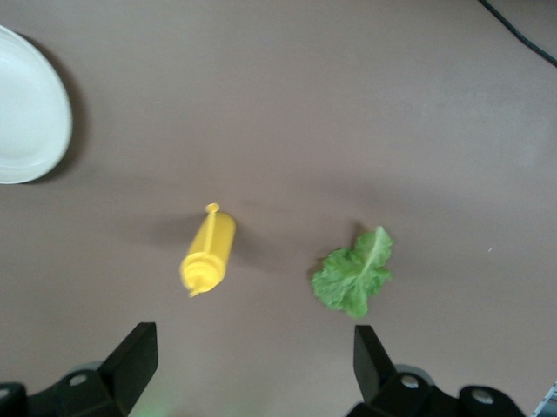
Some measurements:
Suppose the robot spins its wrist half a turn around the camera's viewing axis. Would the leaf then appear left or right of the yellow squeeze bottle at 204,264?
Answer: Left
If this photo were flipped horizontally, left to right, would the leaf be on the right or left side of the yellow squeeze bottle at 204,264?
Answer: Left
